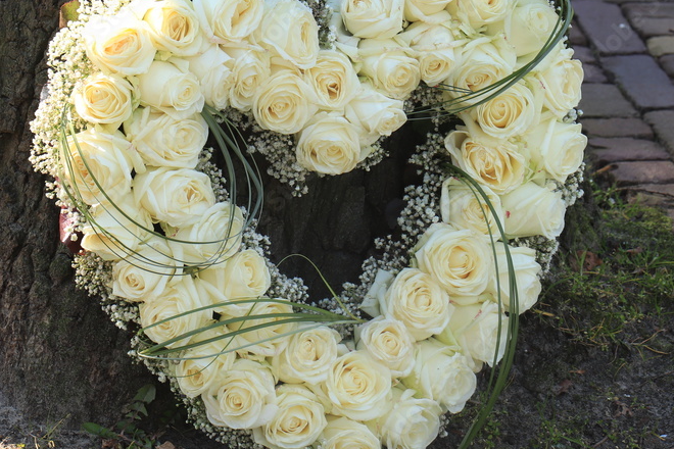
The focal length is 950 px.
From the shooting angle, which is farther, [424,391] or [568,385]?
[568,385]

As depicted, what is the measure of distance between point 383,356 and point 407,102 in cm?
58

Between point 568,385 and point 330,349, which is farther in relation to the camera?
point 568,385

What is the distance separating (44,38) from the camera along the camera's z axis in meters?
2.02

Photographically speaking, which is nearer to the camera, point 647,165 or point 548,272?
point 548,272

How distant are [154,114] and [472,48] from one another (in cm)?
70

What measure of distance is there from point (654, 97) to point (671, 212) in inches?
33.1

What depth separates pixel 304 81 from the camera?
190 cm

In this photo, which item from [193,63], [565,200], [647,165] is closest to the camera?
[193,63]

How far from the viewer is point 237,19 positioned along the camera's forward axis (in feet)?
6.04

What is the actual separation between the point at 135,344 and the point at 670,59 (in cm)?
280

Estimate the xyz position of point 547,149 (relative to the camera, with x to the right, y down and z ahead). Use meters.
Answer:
(0.47, -0.17, 2.13)

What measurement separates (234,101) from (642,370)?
1296mm

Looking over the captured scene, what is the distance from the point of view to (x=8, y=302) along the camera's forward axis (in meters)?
2.16

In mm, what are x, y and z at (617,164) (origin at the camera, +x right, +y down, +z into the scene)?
(960, -204, 3243)

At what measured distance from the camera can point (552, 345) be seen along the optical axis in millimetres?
2492

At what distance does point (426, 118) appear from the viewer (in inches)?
82.2

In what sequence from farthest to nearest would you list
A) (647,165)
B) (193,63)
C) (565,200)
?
(647,165) > (565,200) > (193,63)

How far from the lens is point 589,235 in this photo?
2.75 metres

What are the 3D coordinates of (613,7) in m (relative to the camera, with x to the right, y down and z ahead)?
(1.26, -0.99, 4.32)

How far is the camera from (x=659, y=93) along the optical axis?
3717mm

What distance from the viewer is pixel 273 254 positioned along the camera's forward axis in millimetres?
2261

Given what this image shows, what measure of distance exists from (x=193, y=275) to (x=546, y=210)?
2.59 feet
